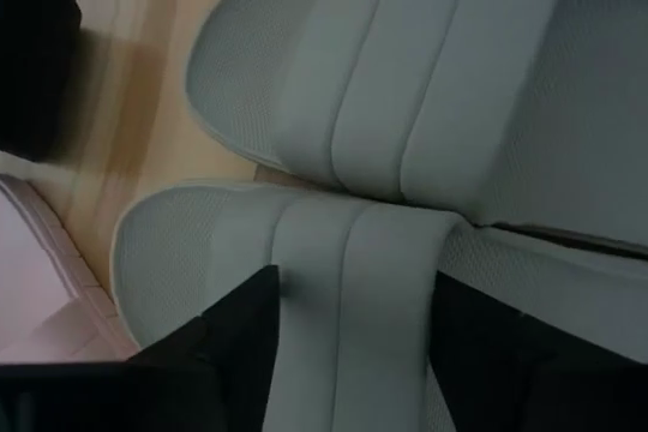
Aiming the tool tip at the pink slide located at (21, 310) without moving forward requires 19.1 centimetres to the left and 7.8 centimetres down.
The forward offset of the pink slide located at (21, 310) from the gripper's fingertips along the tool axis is 10.7 centimetres.
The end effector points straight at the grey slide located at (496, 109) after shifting 3.8 centimetres to the right and 4.8 centimetres up.
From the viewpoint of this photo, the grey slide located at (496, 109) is 10.3 centimetres away.
